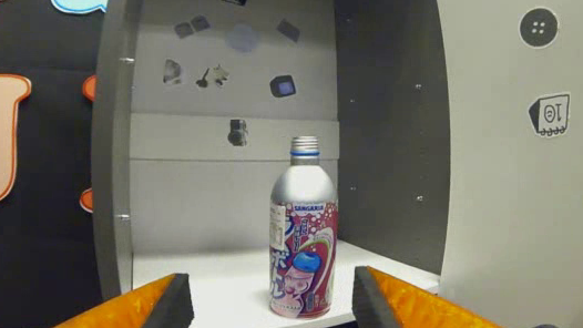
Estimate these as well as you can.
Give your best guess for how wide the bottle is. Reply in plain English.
Roughly 2.2 inches.
